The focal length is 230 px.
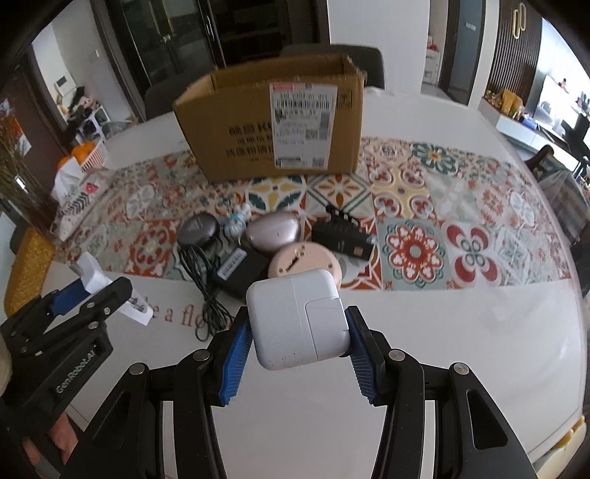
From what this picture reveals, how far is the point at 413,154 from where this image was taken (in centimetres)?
34.2

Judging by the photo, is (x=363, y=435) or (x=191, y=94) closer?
(x=363, y=435)

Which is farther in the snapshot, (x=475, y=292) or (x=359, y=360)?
(x=475, y=292)

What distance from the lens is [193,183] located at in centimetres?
35.8

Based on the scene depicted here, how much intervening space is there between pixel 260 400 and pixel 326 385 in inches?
2.69

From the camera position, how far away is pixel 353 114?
8.96 inches

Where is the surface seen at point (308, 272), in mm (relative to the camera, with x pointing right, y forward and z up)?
(5, 110, -9)

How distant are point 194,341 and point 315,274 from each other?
195mm

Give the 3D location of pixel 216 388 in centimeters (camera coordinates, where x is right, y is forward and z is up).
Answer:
(-2.7, 6.2, -4.5)

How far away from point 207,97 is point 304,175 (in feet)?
0.60

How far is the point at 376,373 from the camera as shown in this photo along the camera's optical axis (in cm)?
6.7

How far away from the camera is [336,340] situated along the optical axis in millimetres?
95

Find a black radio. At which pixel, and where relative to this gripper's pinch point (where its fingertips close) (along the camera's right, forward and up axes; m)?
[341, 236], offset (0.046, 0.112, 0.055)

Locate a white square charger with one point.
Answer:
(297, 319)

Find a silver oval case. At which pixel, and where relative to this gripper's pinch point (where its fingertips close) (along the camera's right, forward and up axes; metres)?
(275, 230), offset (-0.026, 0.121, 0.062)

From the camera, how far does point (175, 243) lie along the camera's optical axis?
0.30 metres

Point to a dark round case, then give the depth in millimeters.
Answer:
(199,228), 268 millimeters

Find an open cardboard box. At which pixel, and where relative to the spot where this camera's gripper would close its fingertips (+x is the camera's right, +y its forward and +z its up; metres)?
(273, 122), offset (-0.031, 0.113, 0.196)

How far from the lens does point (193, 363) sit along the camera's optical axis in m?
0.07

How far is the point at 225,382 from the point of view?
0.214 ft

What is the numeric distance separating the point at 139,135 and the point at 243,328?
0.80 m

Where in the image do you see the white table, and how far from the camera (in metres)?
[461, 350], 0.188 metres

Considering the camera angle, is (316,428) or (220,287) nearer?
(316,428)
